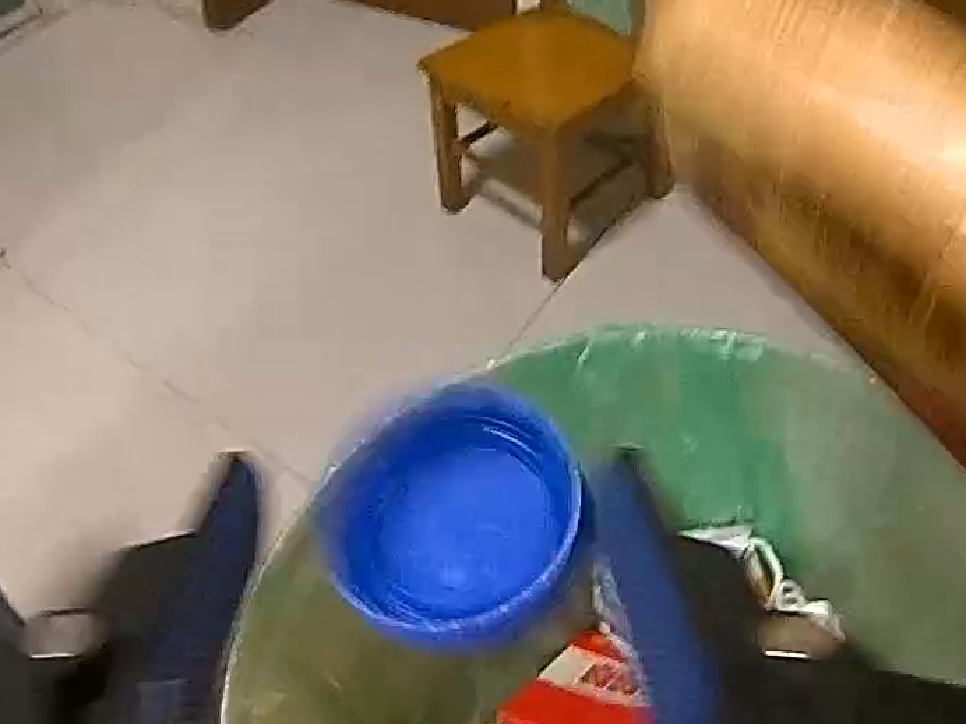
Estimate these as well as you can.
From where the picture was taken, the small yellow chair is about 115.0 centimeters away.
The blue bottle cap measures 3.8 centimeters across.
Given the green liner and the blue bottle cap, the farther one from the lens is the green liner.
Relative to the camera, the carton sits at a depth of 10.0 centimeters.
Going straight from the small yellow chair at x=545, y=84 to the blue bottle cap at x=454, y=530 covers 107.8 centimeters.
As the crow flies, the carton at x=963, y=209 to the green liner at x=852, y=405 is 16.5 centimeters.
